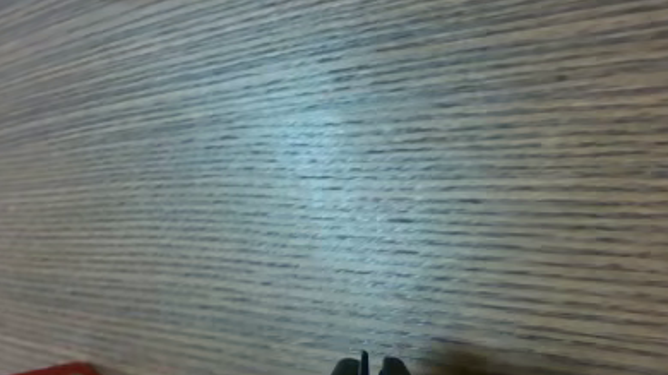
<question>So how far away from us is the surface at (x=98, y=76) in this picture (centimeters)? Roughly is fine. Reply in plain English.</question>
<answer>I'd say 17 cm.</answer>
<question>Between the surface at (x=77, y=309) and the surface at (x=569, y=95), which is at greater depth? Reply in plain English.</question>
<answer>My answer is the surface at (x=77, y=309).</answer>
<question>Is the gap between the camera and the surface at (x=338, y=334) smaller than 20 cm?</question>
<answer>Yes.</answer>
